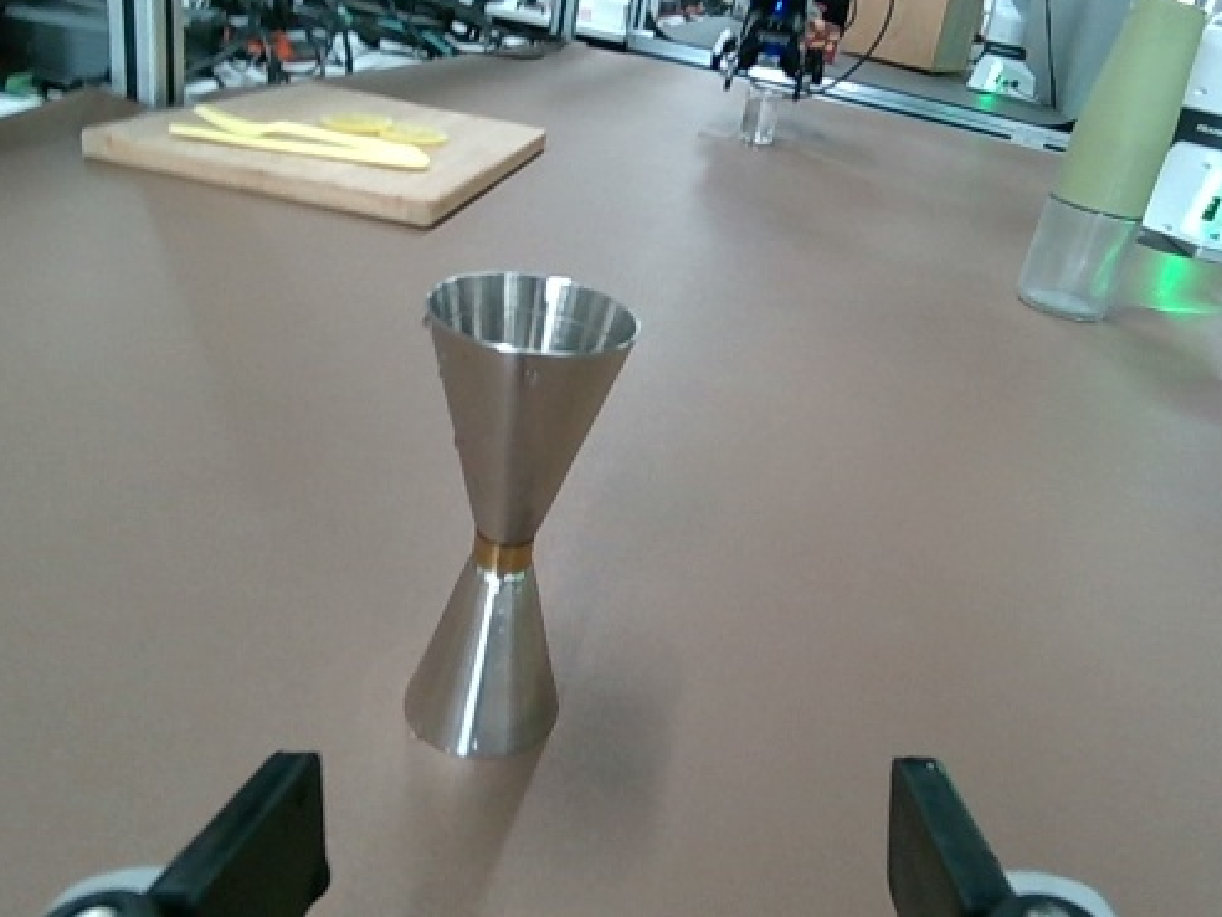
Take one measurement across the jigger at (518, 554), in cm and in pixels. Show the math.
True size ≈ 12.2 cm
Edges: (508, 754), (534, 277)
Apparent size = sqrt((534 - 508)^2 + (754 - 277)^2) = 478 px
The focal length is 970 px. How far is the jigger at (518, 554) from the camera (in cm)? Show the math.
Depth = focal length * true size / apparent size = 970 * 12.2 / 478 = 24.8 cm
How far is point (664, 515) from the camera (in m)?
0.368
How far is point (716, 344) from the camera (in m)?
0.543
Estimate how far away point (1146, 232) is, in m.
1.133
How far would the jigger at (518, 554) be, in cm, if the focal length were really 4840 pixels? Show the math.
Depth = focal length * true size / apparent size = 4840 * 12.2 / 478 = 123.5 cm
